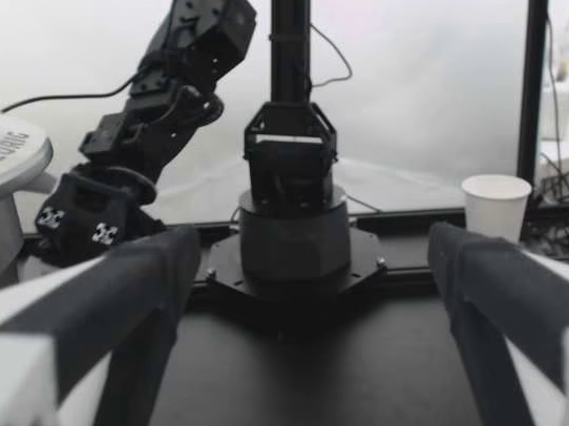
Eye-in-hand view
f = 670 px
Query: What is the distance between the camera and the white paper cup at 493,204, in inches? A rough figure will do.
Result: 28 in.
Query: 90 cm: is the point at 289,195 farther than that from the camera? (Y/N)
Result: N.
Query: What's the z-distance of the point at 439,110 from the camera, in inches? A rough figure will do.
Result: 36 in.
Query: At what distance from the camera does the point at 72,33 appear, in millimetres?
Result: 905 mm.
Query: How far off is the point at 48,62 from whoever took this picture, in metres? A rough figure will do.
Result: 0.92 m.
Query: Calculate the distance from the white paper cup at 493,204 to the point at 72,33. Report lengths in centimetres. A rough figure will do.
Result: 59 cm.
